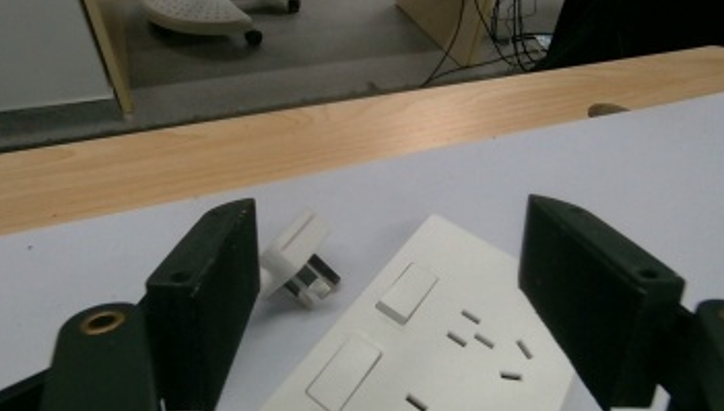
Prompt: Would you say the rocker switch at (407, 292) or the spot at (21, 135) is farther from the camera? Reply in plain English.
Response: Farther: the spot at (21, 135)

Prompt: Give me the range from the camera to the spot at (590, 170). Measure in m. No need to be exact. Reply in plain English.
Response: The spot at (590, 170) sits about 0.30 m away.

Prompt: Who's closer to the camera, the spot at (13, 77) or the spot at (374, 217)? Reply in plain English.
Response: Should be the spot at (374, 217).

